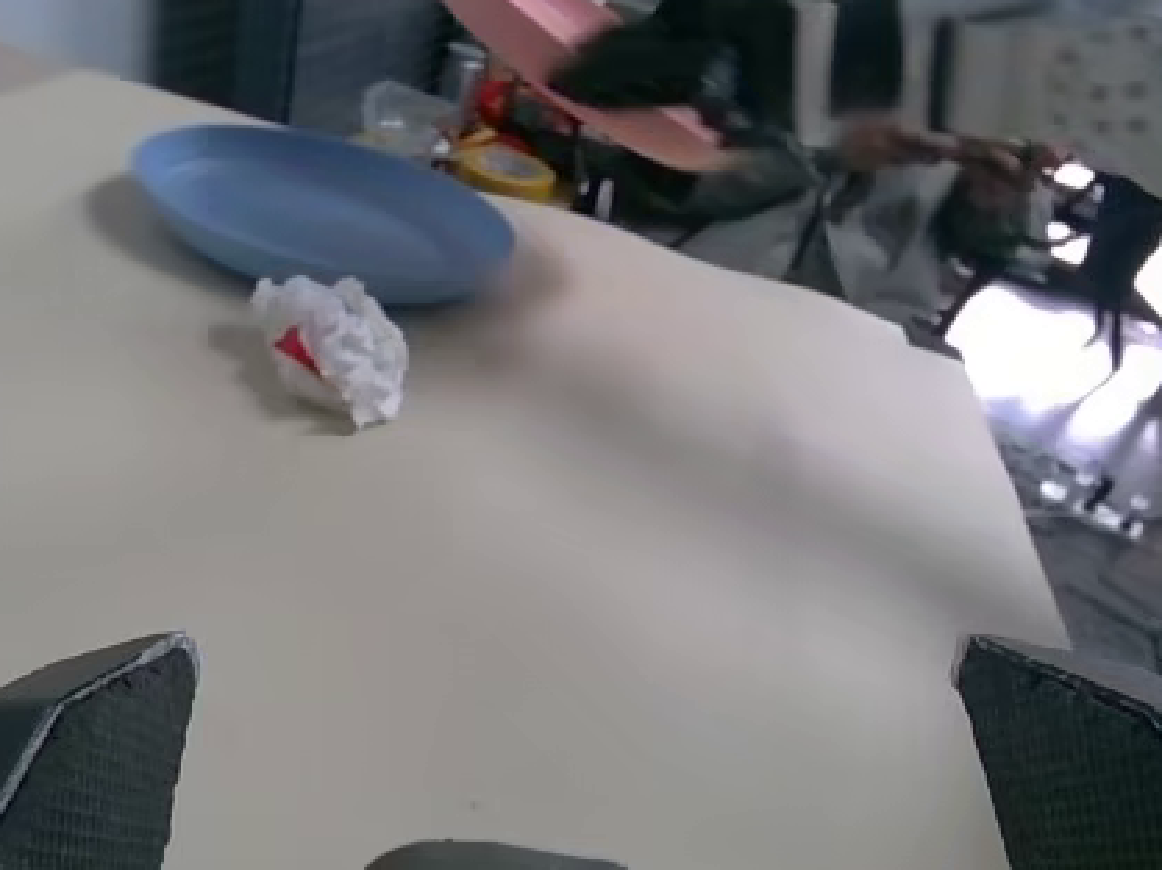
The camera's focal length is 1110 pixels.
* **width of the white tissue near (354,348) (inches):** 2
